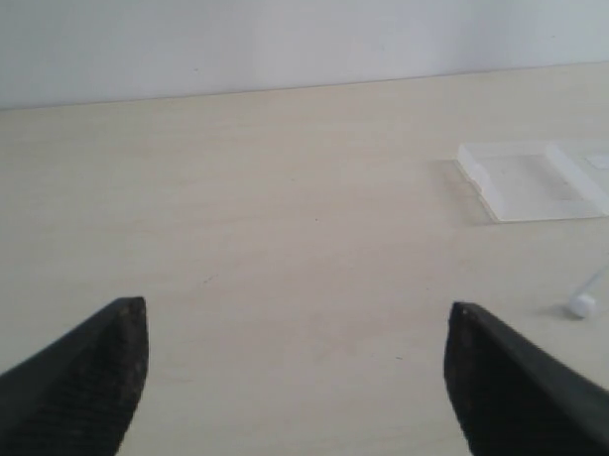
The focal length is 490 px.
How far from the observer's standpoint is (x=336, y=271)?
0.380 meters

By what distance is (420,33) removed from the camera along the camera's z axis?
65.4 centimetres

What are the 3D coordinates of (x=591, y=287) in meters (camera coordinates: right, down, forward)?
(0.209, 0.043, 0.364)

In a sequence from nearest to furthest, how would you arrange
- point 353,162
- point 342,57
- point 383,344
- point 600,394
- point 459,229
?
1. point 600,394
2. point 383,344
3. point 459,229
4. point 353,162
5. point 342,57

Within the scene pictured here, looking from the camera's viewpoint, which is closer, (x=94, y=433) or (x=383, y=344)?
(x=94, y=433)

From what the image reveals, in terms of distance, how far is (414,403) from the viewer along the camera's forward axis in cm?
29.3

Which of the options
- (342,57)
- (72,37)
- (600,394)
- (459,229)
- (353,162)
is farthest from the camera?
(342,57)

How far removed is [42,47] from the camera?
586 mm

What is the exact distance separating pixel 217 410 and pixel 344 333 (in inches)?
3.74

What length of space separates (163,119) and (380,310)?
15.16 inches

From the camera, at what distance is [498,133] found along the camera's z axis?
21.80 inches

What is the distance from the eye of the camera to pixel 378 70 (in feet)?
2.229

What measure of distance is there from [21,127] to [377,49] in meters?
0.462

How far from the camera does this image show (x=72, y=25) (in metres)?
0.575

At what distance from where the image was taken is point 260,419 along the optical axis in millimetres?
286

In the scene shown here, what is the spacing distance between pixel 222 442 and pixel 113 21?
1.678 ft

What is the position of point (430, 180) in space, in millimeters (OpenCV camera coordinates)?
(124, -46, 479)

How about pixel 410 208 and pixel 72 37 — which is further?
pixel 72 37

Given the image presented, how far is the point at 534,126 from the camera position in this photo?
56.5 centimetres

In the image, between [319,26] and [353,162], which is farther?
[319,26]

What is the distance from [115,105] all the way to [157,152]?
0.491 ft

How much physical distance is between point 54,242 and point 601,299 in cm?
42.6

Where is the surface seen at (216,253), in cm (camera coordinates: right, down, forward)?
(-7.2, 2.1, 39.9)
